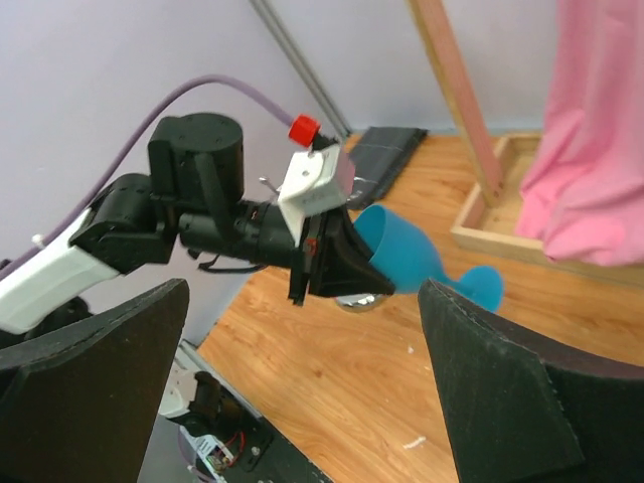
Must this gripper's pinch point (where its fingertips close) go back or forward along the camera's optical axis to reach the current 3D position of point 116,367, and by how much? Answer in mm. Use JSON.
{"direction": "back", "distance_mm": 51}

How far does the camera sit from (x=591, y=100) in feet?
1.63

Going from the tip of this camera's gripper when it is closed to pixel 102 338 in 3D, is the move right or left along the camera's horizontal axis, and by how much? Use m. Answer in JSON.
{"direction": "left", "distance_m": 0.045}

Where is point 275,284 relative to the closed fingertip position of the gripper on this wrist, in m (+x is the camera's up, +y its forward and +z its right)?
(-0.085, 0.756, -0.095)

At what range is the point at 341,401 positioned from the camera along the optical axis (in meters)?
0.64

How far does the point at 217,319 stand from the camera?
40.11 inches

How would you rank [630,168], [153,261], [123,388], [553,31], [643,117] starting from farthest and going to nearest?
[553,31], [630,168], [643,117], [153,261], [123,388]

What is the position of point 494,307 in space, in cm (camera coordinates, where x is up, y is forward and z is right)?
(-7.5, 42.4, 19.1)

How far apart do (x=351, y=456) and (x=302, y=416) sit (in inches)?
4.60

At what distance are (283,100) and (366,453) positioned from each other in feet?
2.71

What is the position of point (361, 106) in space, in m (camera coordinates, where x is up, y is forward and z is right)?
(0.352, 1.035, 0.113)

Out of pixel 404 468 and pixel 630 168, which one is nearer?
pixel 630 168

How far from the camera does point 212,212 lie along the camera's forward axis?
312mm

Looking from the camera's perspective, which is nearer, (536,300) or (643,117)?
(643,117)

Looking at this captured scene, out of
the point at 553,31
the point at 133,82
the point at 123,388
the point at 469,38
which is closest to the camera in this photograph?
the point at 123,388

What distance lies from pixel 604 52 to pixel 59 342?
0.57 m

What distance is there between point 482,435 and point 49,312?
458 mm

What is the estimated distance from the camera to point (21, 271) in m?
0.38

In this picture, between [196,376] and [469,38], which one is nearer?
[196,376]

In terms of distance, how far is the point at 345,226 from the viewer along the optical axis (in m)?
0.34

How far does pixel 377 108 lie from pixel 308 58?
0.22 metres

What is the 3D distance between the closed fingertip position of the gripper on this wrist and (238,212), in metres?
0.20

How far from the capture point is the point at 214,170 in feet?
0.95

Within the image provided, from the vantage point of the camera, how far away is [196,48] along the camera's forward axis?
85.1cm

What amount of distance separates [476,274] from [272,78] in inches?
29.70

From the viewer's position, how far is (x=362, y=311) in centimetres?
72.4

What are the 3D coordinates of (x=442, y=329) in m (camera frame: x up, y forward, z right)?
(-0.029, 0.125, 0.039)
